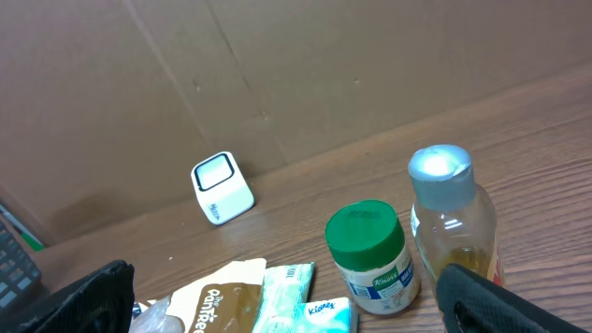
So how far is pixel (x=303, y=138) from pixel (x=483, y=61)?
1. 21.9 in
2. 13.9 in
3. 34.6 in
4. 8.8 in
2

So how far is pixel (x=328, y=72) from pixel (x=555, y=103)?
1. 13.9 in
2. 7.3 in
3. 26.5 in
1

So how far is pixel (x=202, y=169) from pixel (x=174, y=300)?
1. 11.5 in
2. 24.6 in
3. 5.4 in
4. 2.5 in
1

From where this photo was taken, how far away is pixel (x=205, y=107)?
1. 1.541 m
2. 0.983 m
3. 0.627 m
3

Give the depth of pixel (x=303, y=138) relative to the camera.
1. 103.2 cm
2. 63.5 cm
2

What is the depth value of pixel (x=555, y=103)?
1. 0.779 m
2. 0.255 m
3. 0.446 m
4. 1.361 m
3

